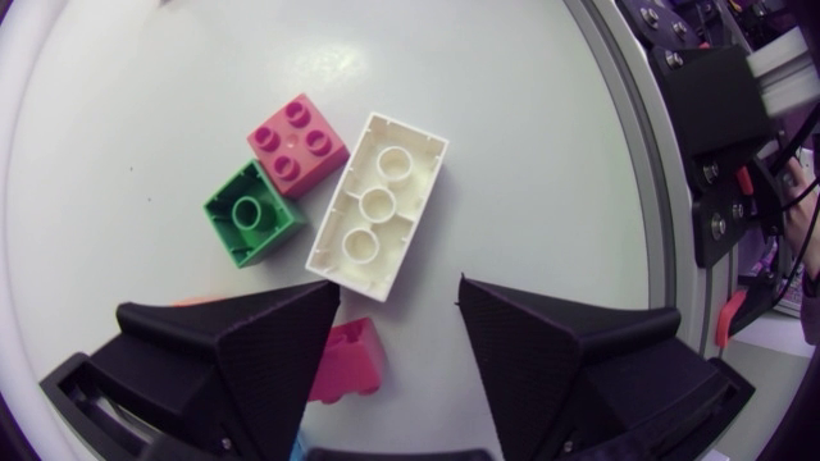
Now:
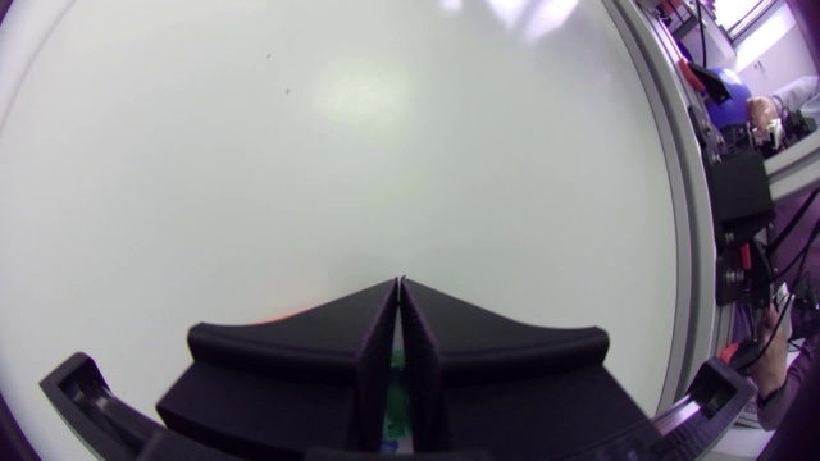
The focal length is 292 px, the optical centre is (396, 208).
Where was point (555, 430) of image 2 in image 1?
on the gripper
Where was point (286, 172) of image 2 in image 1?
[169, 268]
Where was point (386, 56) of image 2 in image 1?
[203, 123]
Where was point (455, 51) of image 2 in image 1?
[263, 76]
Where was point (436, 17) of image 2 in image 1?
[244, 42]
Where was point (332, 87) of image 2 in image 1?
[173, 179]
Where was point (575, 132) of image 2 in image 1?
[430, 101]
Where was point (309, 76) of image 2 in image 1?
[158, 175]
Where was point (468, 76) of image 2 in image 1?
[277, 101]
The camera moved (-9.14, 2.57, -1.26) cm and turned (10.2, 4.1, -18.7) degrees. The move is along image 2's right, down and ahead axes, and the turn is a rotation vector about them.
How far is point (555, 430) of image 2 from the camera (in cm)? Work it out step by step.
Match in image 1: it moves with the camera, so can't triangulate
Depth by eye ≈ 3.6 cm
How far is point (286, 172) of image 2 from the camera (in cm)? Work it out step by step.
Match in image 1: (169, 268)
Lens distortion: too large to triangulate
Depth by eye ≈ 12.0 cm
